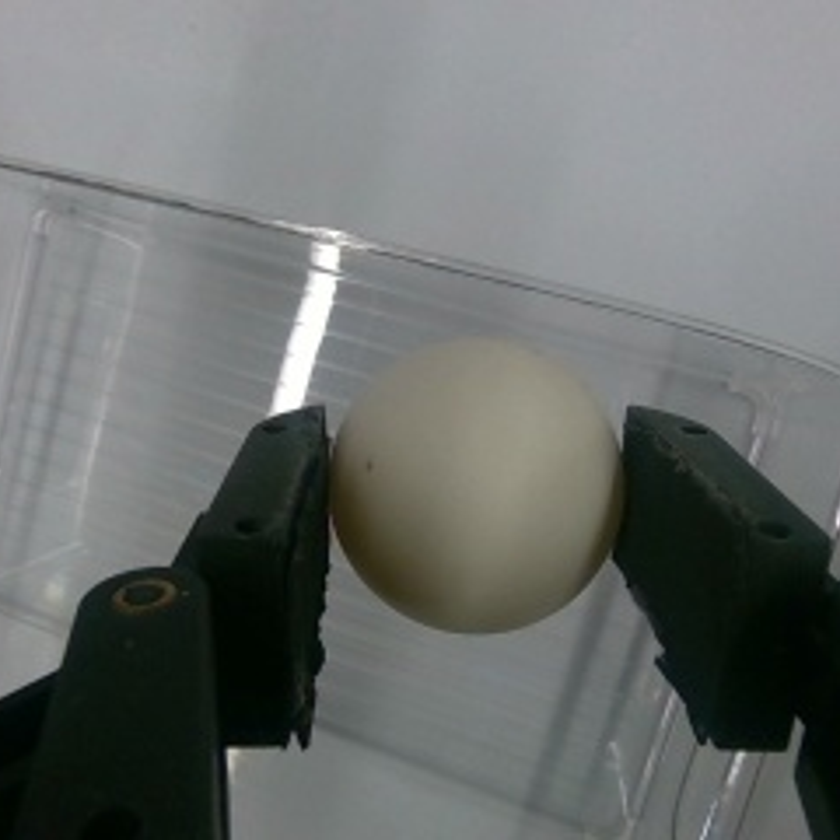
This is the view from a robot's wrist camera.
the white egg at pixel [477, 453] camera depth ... 9 cm.
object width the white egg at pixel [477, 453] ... 4 cm.
